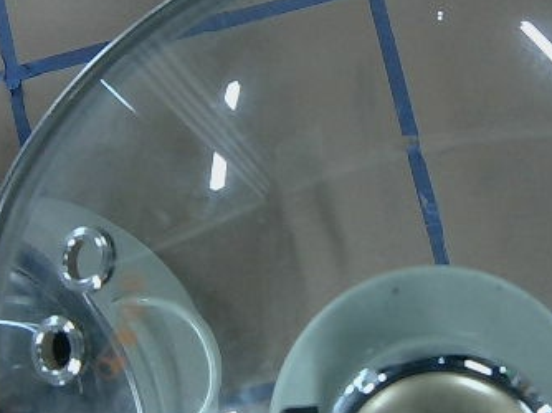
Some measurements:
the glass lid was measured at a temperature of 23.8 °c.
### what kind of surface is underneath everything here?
it's a smooth brownish-grey surface with lines of blue tape on it.

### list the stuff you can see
clear glass lid, gold-toned knob, pale grey-green disc, metal rings, blue tape

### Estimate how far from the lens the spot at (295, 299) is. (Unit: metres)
0.454m.

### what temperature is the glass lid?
23.8 °c

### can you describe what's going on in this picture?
it's a close-up looking down through a big clear glass piece with a rounded rim, over a brownish-grey surface marked with blue tape. there's a pale grey-green disc with shiny metal and a gold-toned centre at the lower right, and shiny metal rings at the lower left. bright light reflections show up in several spots.

